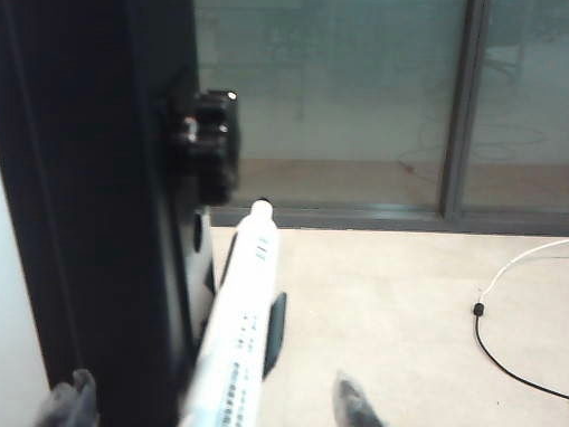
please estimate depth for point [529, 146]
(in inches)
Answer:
approximately 69 in
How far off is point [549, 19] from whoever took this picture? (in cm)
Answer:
approximately 157 cm
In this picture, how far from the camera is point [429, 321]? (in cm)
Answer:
approximately 144 cm
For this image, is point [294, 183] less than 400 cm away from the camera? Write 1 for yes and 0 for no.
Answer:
1
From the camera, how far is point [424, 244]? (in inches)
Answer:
approximately 72 in
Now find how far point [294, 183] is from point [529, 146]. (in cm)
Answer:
approximately 80 cm
